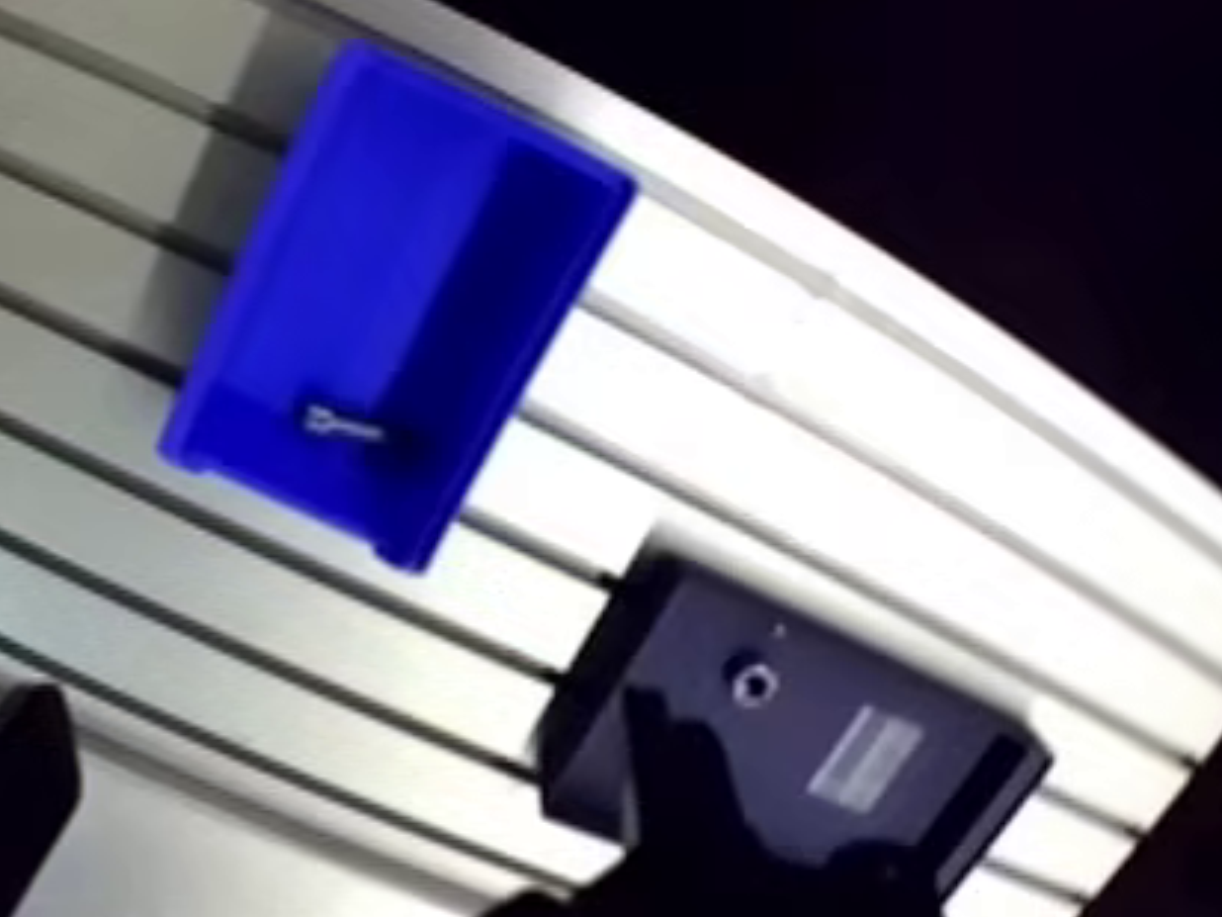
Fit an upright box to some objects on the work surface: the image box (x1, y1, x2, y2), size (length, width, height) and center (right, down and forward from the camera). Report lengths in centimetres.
1. blue plastic bin: [160, 45, 635, 570], [16.1, 10.8, 6.6], [-8.1, -5.4, 39.2] cm

